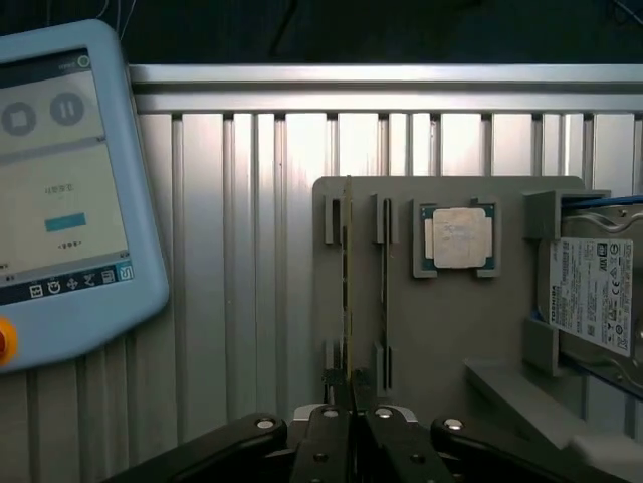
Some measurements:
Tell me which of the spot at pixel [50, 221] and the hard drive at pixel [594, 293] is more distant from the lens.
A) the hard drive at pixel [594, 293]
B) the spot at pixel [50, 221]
B
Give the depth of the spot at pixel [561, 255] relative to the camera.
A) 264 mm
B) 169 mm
A
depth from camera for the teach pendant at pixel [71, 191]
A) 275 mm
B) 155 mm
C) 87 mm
A
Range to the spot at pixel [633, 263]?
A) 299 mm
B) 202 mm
B
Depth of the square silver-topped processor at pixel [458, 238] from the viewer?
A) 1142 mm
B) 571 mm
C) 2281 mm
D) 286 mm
D
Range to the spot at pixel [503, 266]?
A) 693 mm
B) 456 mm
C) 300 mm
C
